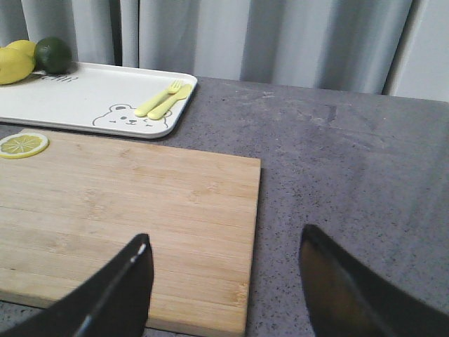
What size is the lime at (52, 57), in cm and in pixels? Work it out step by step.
Physical span ≈ 6.7 cm
Edges: (52, 36), (52, 73)
Span in the image = 73 − 36 = 37 px
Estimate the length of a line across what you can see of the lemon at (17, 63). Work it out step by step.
Physical span ≈ 5.3 cm
Edges: (17, 50), (17, 81)
Span in the image = 81 − 50 = 31 px
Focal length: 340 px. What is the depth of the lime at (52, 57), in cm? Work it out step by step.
Depth = focal length × physical span / span in the image = 340 × 6.7 / 37 = 61.6 cm
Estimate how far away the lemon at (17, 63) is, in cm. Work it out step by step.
Depth = focal length × physical span / span in the image = 340 × 5.3 / 31 = 58.1 cm
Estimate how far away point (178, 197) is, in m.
0.37
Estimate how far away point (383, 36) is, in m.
0.67
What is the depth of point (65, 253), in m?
0.30
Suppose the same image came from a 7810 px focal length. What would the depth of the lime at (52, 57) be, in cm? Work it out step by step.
Depth = focal length × physical span / span in the image = 7810 × 6.7 / 37 = 1414.2 cm
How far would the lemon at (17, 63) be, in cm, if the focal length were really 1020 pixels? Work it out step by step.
Depth = focal length × physical span / span in the image = 1020 × 5.3 / 31 = 174.4 cm
